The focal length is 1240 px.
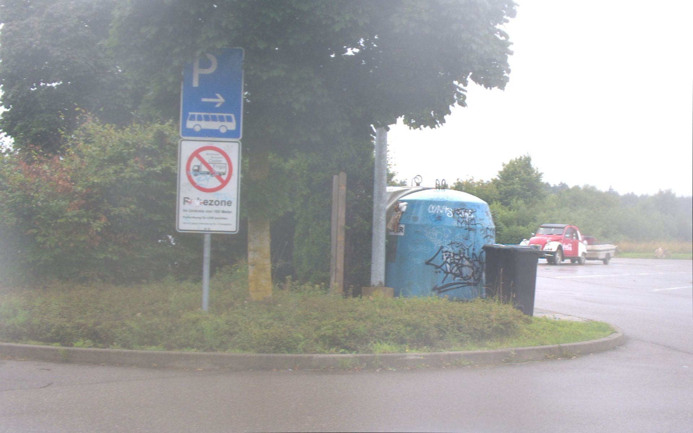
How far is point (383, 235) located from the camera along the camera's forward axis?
16704 mm

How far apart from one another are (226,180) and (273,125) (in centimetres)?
73

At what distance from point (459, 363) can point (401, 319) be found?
97 cm

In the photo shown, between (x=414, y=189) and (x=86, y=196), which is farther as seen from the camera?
(x=414, y=189)

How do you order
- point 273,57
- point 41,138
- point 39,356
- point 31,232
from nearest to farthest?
1. point 39,356
2. point 273,57
3. point 31,232
4. point 41,138

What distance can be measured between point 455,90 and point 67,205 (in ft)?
19.1

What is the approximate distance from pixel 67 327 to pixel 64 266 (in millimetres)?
4372

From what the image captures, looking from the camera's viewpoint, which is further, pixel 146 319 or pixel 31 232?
pixel 31 232

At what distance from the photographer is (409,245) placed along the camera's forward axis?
16698 millimetres

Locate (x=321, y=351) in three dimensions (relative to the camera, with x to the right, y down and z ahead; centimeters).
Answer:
(-20, 127, 1127)

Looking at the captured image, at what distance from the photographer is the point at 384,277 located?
1641cm

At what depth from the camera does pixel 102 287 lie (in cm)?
1561

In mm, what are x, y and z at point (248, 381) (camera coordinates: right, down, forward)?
(-895, 1577, 11609)

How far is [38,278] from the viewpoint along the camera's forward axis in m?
15.5

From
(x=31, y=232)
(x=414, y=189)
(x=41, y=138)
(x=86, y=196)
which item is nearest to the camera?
(x=31, y=232)

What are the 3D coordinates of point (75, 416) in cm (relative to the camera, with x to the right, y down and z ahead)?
(-186, 140, 856)

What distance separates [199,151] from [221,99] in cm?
54

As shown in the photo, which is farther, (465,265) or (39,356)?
(465,265)

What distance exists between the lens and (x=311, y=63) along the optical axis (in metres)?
11.9

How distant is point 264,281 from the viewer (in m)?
13.0

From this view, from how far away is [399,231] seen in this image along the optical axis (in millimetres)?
16803

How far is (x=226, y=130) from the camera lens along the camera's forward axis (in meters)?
12.0

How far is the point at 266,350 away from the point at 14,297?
373 centimetres
